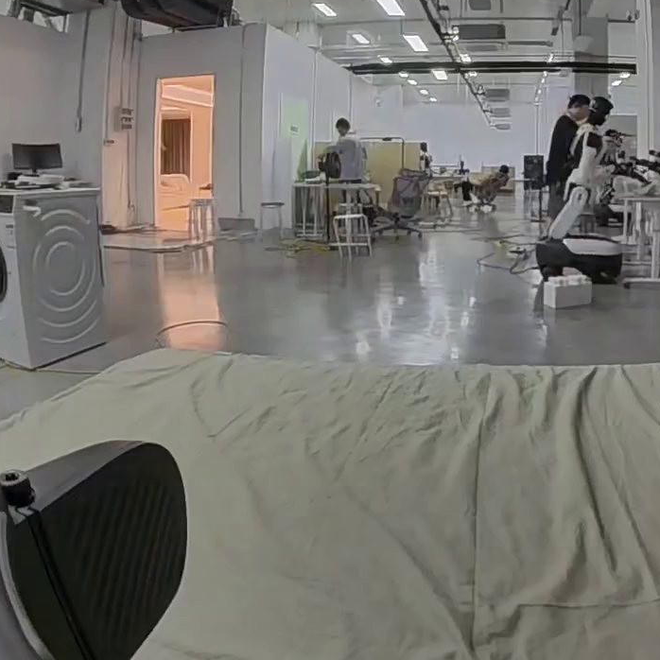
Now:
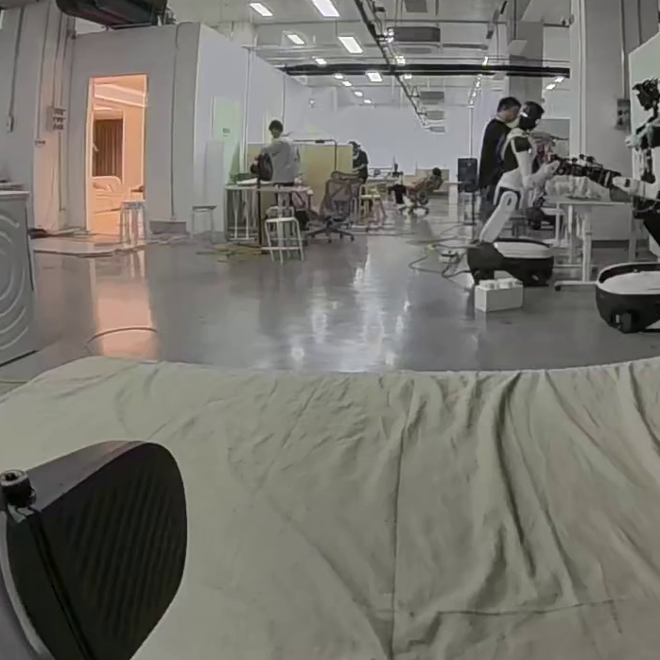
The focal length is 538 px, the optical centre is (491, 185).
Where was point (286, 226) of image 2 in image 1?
[354, 222]
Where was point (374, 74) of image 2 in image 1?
[440, 72]
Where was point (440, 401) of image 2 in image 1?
[516, 394]
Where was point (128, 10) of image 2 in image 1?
[194, 12]
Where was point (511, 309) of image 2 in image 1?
[579, 306]
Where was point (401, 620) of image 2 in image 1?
[481, 613]
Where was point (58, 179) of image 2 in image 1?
[126, 177]
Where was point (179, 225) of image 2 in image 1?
[247, 221]
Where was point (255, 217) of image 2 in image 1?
[323, 213]
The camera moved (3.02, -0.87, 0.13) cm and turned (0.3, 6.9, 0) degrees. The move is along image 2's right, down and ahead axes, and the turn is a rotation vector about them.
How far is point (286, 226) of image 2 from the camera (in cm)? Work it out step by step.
In image 1: (354, 222)
Lens distortion: too large to triangulate
Estimated depth ≈ 574.9 cm
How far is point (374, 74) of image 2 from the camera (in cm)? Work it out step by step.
In image 1: (440, 72)
Lens distortion: small
With the camera's turn undone = (440, 72) rotated by (-0.3, -6.9, 0) degrees = (374, 73)
Parallax in y = 73 − 74 = -1 px, too small to triangulate
Estimated depth ≈ 755.2 cm
